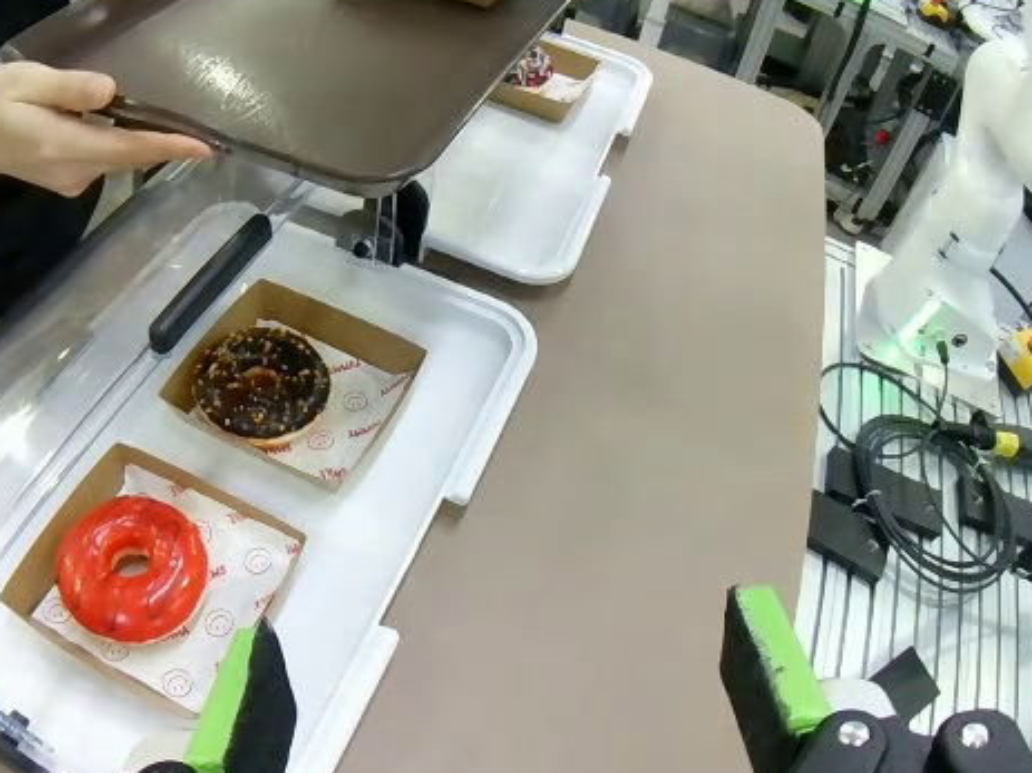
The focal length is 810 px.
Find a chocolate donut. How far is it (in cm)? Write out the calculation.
Location: (257, 384)
Opposite edges: (194, 404), (321, 362)
Size in pixels = √((321 − 194)² + (404 − 362)²) = 134 px
Physical size ≈ 9.2 cm
Depth = focal length × physical size ÷ size in pixels = 810 × 9.2 ÷ 134 = 55.6 cm
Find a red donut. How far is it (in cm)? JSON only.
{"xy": [132, 564], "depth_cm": 44.7}
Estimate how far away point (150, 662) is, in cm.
43.2
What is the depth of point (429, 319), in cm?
61.9
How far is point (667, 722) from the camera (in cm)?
45.9
